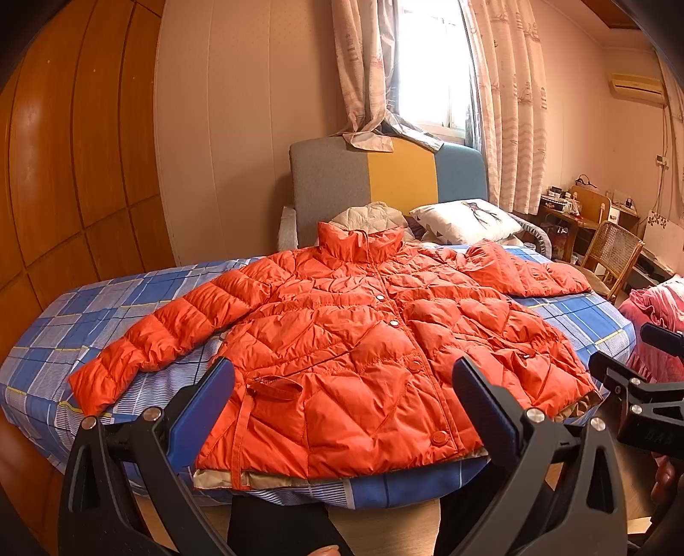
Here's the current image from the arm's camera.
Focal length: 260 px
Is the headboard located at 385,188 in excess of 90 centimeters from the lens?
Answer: Yes
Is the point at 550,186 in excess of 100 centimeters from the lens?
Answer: Yes
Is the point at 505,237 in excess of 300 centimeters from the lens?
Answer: No
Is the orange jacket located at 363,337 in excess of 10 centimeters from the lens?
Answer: Yes
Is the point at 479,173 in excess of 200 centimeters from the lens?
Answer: No
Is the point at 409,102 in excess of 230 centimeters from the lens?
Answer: No
